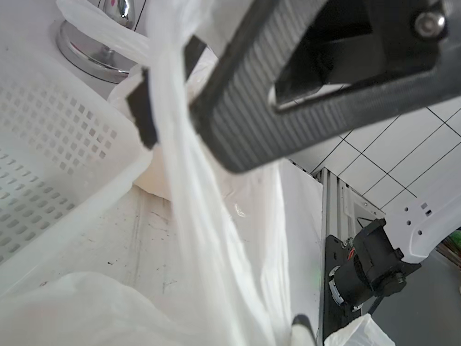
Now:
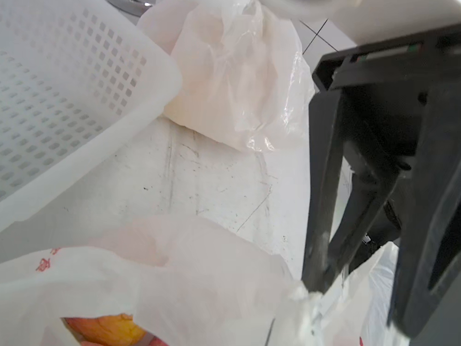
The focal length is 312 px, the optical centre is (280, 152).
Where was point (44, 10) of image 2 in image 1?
[13, 86]
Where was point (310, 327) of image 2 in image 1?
moved
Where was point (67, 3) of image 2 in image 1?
[38, 79]
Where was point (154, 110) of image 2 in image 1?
[121, 187]
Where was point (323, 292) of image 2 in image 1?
moved
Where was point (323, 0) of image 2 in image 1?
moved
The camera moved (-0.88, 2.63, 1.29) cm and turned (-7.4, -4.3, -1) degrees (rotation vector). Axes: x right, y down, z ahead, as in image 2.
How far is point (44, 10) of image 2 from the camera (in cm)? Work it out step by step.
In image 1: (13, 86)
Lens distortion: small, but non-square pixels can throw off triangulation
Depth ≈ 33.3 cm
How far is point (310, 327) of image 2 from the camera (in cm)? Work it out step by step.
In image 1: it moved, so can't triangulate
Depth ≈ 8.4 cm
